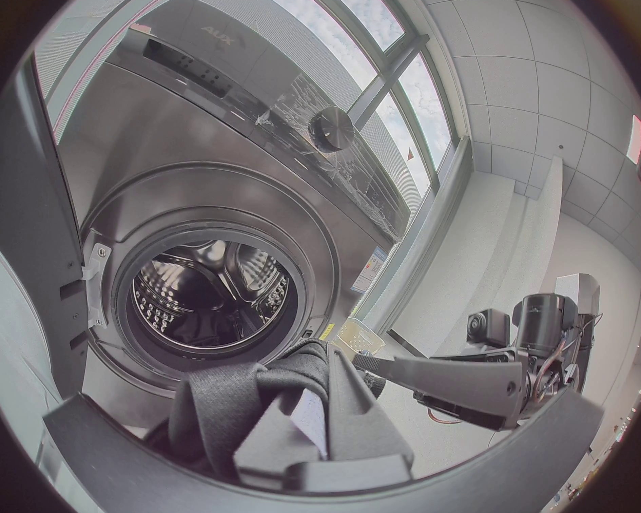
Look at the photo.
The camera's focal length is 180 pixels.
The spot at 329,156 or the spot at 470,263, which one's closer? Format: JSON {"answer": "spot at 329,156"}
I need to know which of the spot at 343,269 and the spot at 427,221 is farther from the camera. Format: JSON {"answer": "spot at 427,221"}
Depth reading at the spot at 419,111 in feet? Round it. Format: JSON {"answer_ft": 4}
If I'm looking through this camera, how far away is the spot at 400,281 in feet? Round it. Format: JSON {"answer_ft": 6}
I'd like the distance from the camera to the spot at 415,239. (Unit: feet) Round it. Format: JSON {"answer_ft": 6}
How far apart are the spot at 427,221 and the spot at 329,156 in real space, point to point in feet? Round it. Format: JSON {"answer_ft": 7}
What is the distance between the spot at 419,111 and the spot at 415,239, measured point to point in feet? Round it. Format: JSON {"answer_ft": 4}
